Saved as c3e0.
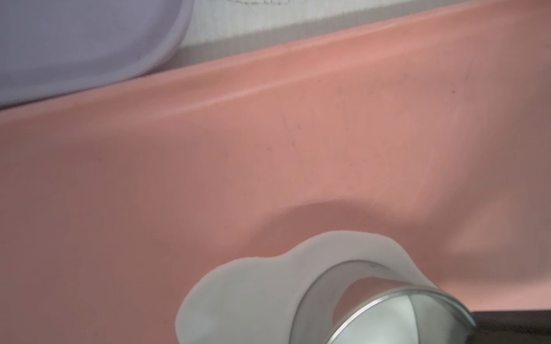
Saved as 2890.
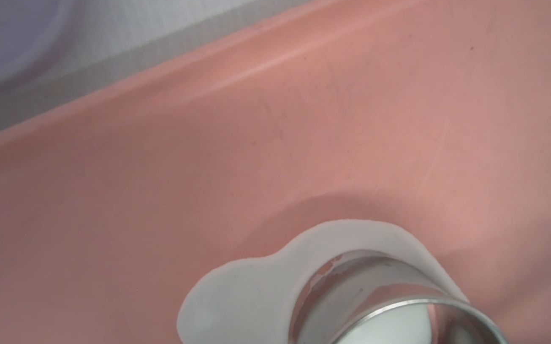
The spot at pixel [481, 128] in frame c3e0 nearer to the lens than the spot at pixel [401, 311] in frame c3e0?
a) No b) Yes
a
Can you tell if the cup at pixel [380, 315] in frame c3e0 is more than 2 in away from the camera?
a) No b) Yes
b
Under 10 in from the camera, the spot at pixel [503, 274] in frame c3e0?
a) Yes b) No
a
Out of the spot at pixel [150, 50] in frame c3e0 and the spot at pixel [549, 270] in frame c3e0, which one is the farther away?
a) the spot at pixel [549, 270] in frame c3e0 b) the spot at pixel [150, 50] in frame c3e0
a
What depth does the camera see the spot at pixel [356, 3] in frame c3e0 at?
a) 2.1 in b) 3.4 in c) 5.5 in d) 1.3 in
c
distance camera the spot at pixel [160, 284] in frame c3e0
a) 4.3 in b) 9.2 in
a
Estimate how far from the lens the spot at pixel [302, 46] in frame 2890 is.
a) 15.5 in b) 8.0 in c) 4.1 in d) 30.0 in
c
